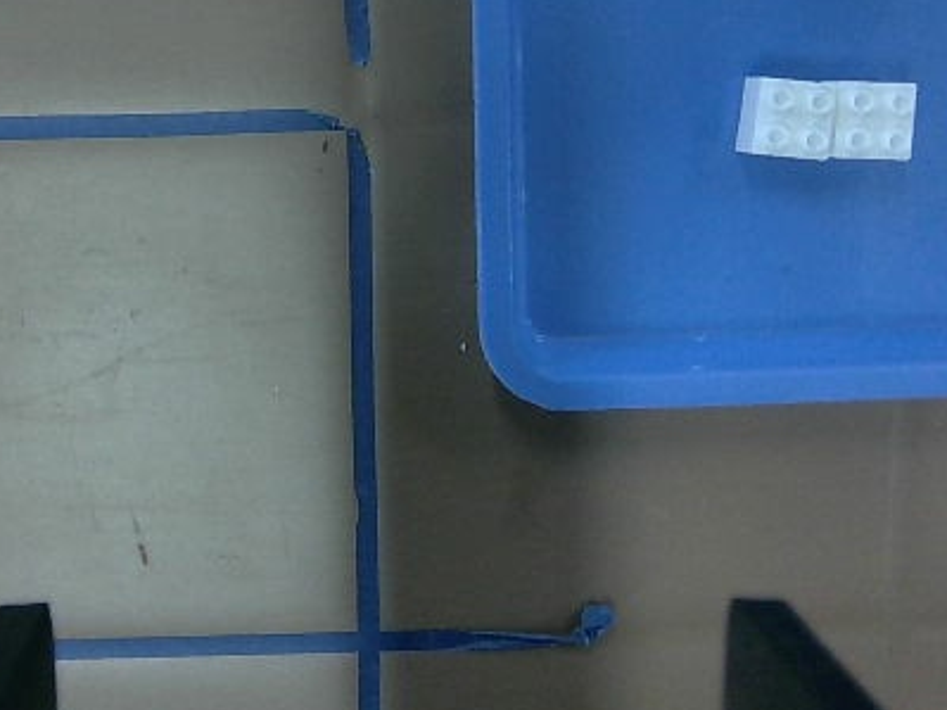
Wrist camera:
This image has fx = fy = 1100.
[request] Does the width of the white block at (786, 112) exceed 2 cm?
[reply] Yes.
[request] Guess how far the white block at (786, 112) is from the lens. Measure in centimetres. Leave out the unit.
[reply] 46.1
